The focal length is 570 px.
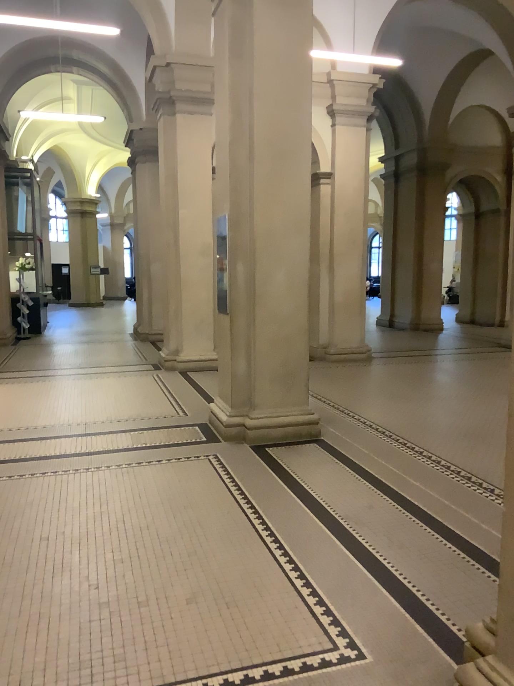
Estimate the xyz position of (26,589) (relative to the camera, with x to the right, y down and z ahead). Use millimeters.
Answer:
(-1109, 1228, 2750)

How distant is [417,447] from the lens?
4855mm

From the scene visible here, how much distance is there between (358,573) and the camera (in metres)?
2.89

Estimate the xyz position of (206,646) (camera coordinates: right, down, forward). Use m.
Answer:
(-0.20, 1.27, 2.33)

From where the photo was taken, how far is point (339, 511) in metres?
3.63

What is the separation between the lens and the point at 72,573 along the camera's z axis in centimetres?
289

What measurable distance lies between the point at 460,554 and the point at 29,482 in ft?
9.73

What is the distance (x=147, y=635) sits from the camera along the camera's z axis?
7.88 feet

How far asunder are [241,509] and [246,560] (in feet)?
2.14

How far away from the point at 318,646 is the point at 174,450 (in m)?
2.71

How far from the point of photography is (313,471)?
436cm

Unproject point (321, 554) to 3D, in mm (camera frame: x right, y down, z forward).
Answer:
(355, 1189, 3084)

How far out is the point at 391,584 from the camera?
2801mm

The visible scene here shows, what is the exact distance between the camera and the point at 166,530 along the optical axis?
11.0 feet

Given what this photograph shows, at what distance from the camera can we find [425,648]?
2318 mm
